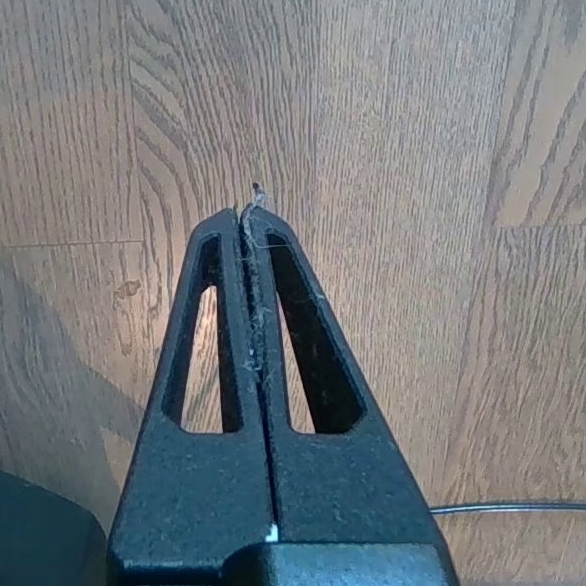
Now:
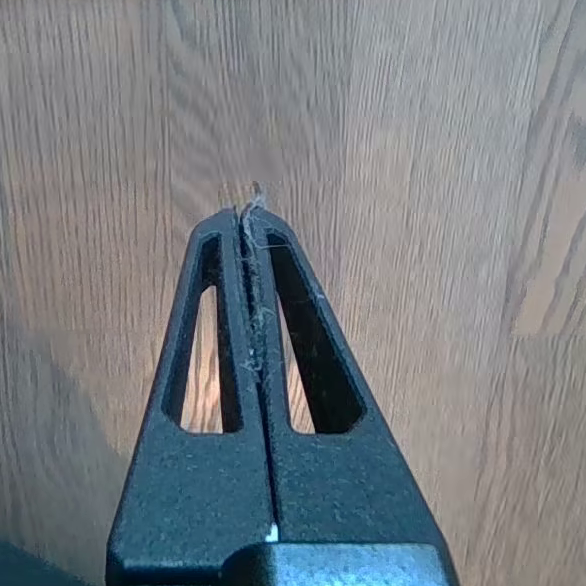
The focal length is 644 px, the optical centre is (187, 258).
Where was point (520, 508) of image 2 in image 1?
[501, 402]
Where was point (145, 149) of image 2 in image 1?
[101, 40]
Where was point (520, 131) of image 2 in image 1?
[507, 4]
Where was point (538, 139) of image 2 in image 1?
[526, 12]
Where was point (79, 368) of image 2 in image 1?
[45, 284]
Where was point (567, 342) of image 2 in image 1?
[551, 232]
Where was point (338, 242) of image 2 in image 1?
[313, 135]
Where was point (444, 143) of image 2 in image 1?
[426, 20]
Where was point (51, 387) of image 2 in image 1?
[17, 305]
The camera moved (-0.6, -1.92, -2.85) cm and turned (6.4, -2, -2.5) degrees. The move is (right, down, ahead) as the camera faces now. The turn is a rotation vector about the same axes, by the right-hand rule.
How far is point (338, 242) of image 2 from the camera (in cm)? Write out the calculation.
In image 1: (313, 135)
Lens distortion: small
Without the rotation = (313, 135) rotated by (-6.4, 2, 2.5) degrees = (338, 214)
Shift in y = 214 - 242 = -28 px
Pixels from centre = 214 - 258 = -44 px
Depth = (focal length * move down - pixels from centre * move ahead) / shift = (644 * (-1.92) - (-44) * (-2.85)) / (-28) = (-1236.48 - 125.4) / (-28) = -1361.88 / (-28) = 48.6 cm
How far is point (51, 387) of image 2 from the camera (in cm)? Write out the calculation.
In image 1: (17, 305)
Lens distortion: small
Without the rotation = (17, 305) rotated by (-6.4, 2, 2.5) degrees = (35, 370)
Shift in y = 370 - 387 = -17 px
Pixels from centre = 370 - 258 = 112 px
Depth = (focal length * move down - pixels from centre * move ahead) / shift = (644 * (-1.92) - 112 * (-2.85)) / (-17) = (-1236.48 - (-319.2)) / (-17) = -917.28 / (-17) = 54.0 cm
